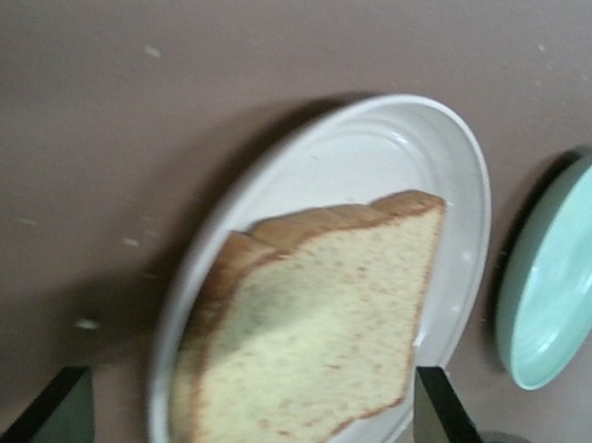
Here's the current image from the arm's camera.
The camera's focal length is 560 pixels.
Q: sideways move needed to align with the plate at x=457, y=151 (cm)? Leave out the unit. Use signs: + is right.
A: 9.2
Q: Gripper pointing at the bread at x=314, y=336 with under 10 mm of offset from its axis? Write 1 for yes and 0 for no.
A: 0
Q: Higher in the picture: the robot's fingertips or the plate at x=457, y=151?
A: the plate at x=457, y=151
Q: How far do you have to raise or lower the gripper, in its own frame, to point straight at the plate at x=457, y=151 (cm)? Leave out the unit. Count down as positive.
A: -6.1
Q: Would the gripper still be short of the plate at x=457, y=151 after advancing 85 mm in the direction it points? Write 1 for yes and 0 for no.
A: 1
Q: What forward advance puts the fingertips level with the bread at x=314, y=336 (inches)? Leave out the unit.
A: 2.4
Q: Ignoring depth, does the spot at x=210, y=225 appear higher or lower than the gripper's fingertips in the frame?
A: higher
